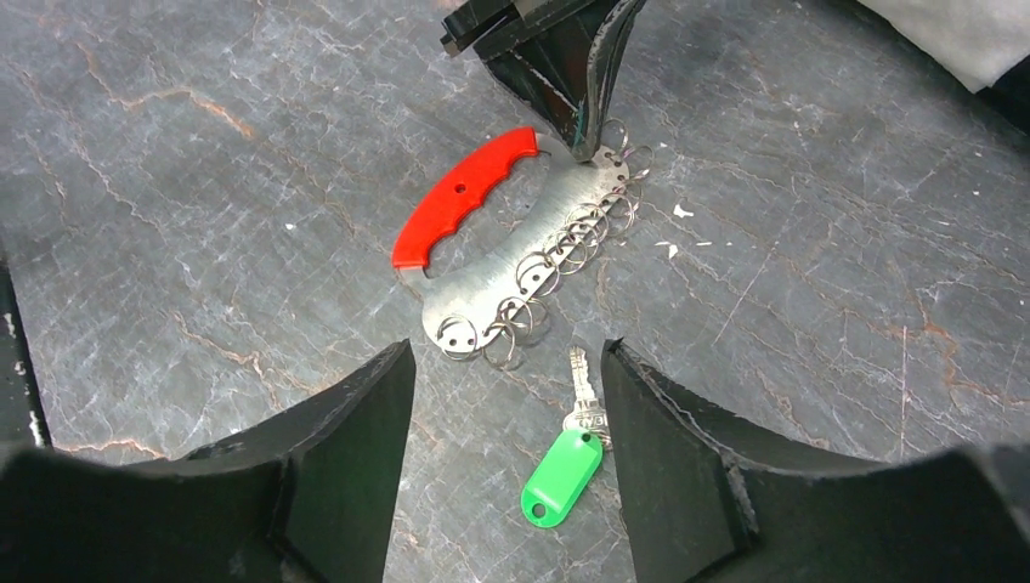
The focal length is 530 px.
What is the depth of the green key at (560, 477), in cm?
23.8
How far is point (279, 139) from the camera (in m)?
0.339
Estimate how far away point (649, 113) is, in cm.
31.8
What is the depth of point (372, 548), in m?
0.105
